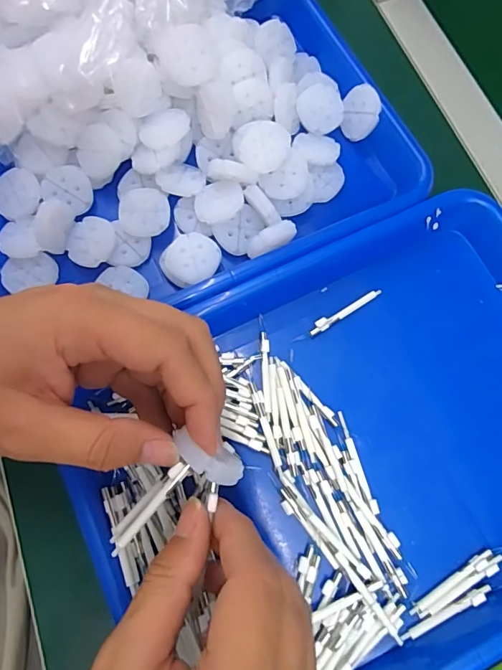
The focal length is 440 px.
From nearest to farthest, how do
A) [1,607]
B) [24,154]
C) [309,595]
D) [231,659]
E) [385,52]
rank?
[231,659] → [309,595] → [1,607] → [24,154] → [385,52]

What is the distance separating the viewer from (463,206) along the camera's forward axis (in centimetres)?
30.7

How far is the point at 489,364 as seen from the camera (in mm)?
298

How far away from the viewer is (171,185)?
31.5 cm

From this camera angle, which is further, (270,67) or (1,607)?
(270,67)

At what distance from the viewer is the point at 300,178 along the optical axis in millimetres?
316

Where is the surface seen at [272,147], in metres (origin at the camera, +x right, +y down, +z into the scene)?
(0.015, -0.131, 0.307)

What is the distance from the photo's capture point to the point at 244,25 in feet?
1.101

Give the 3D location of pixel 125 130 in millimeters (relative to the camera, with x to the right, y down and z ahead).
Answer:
(-92, -150, 321)

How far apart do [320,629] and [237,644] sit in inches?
4.85

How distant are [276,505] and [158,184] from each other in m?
0.232

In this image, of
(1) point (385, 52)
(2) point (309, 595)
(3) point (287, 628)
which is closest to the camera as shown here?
(3) point (287, 628)

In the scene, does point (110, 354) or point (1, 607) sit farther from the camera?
point (1, 607)

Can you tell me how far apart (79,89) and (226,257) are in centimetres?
14.8

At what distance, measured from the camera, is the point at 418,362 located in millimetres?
301

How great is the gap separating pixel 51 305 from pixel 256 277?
139mm

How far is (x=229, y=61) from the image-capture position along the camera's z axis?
31.6 centimetres

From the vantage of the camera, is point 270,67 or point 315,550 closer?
point 315,550

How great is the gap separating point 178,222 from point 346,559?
0.250 m

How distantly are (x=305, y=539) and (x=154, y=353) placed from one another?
0.157 meters

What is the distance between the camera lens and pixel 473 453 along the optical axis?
0.918 ft

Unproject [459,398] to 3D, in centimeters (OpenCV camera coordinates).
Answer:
(13.8, 4.2, 29.1)

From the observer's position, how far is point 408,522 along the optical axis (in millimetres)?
269
